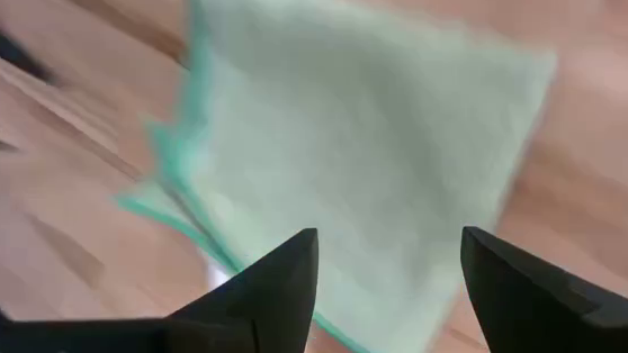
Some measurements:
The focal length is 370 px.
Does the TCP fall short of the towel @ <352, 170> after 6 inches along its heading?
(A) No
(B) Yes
(A) No
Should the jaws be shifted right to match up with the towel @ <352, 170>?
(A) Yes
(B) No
(B) No
